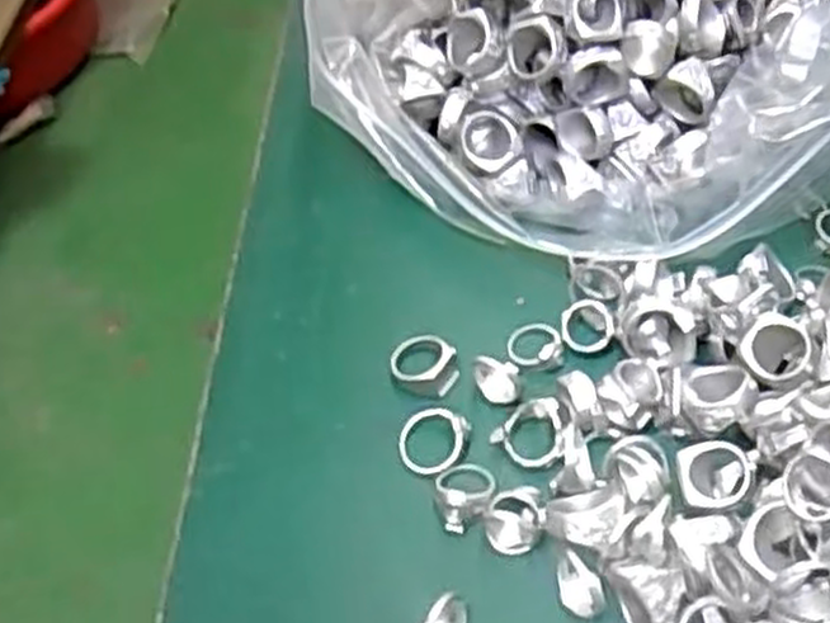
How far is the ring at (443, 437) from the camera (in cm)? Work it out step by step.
Edges: (397, 443), (467, 443)
Actual size ≈ 2.5 cm
Size in the image = 467 − 397 = 70 px
Focal length ≈ 1010 px
Distance from the camera = focal length × actual size / size in the image = 1010 × 2.5 / 70 = 36.1 cm
